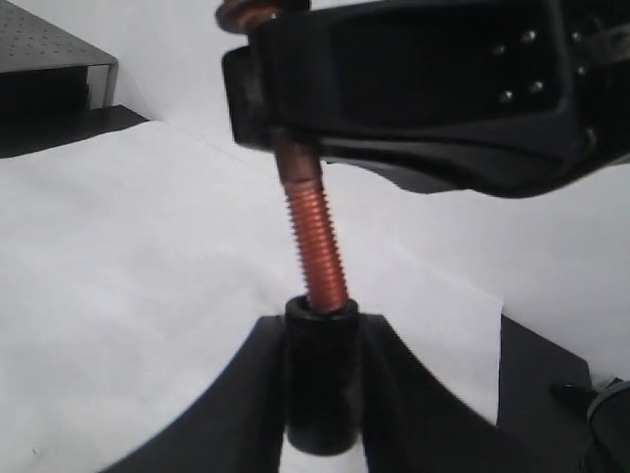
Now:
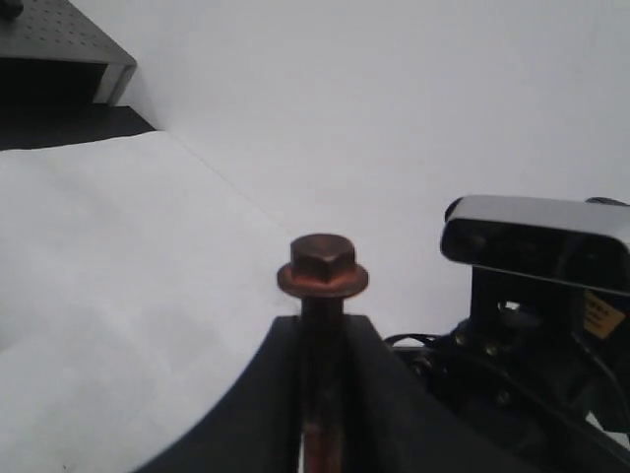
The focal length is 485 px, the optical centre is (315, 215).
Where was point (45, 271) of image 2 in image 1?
[22, 264]
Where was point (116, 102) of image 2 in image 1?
[110, 104]
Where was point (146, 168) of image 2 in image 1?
[137, 158]
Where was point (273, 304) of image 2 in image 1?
[284, 264]
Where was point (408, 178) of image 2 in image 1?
hidden
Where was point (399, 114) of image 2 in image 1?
hidden
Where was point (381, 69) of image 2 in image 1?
out of view
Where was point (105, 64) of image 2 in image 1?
[84, 67]
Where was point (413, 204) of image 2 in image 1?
hidden
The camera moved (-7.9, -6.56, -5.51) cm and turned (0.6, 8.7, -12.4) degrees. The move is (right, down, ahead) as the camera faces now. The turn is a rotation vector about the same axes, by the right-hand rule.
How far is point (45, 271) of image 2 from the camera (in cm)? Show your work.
In image 1: (22, 264)
Lens distortion: small
With the camera's turn undone = (22, 264) rotated by (-0.6, -8.7, 12.4) degrees = (-94, 195)
Parallax in x = -94 - 45 = -139 px
Pixels from centre = -94 - 315 = -409 px
Depth = (focal length · move right - pixels from centre · move ahead) / parallax = (485 · (-7.9) - (-409) · (-5.51)) / (-139) = (-3831.5 - 2253.59) / (-139) = -6085.09 / (-139) = 43.8 cm
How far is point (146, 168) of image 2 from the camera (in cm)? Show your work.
In image 1: (137, 158)
Lens distortion: small
With the camera's turn undone = (137, 158) rotated by (-0.6, -8.7, 12.4) degrees = (66, 112)
Parallax in x = 66 - 146 = -80 px
Pixels from centre = 66 - 315 = -249 px
Depth = (focal length · move right - pixels from centre · move ahead) / parallax = (485 · (-7.9) - (-249) · (-5.51)) / (-80) = (-3831.5 - 1371.99) / (-80) = -5203.49 / (-80) = 65.0 cm
